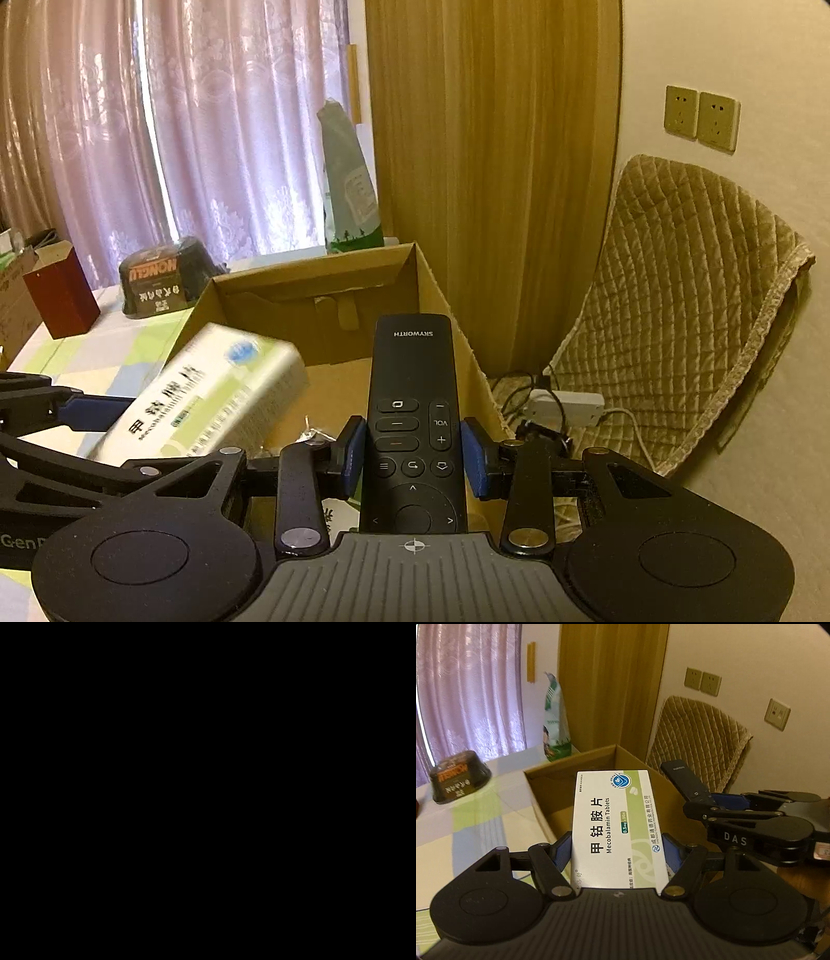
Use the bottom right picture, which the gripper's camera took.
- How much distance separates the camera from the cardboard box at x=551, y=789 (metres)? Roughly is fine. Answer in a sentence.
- The range from the camera to the cardboard box at x=551, y=789 is 0.37 m.
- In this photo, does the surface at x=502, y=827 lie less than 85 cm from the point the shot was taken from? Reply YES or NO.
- YES.
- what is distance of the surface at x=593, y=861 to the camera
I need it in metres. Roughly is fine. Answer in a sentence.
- In this image, the depth of the surface at x=593, y=861 is roughly 0.13 m.
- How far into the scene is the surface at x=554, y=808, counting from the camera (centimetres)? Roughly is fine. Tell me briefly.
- The surface at x=554, y=808 sits 41 cm from the camera.
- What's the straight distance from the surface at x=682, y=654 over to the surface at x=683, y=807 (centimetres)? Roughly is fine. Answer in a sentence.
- In the real scene, the surface at x=682, y=654 and the surface at x=683, y=807 are separated by 78 cm, point to point.
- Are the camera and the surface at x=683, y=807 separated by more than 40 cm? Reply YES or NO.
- NO.
